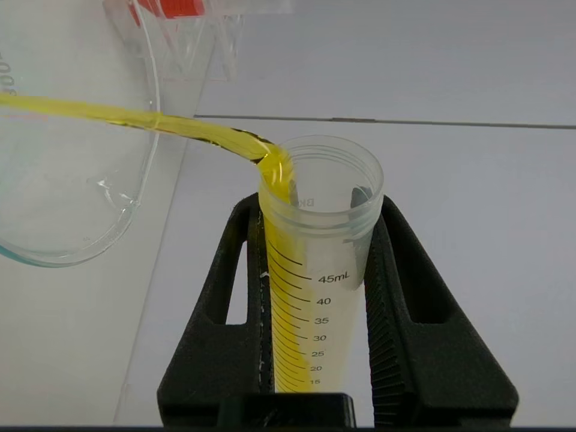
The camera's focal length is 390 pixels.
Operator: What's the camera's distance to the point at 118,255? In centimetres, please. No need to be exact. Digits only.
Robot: 31
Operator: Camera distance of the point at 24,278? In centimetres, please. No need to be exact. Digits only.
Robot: 21
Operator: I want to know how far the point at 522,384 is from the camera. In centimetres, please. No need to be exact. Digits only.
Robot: 30
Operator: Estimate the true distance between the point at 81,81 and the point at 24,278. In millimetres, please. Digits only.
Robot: 130
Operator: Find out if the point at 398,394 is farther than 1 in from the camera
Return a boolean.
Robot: true
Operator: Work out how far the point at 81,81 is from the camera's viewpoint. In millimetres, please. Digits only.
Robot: 253
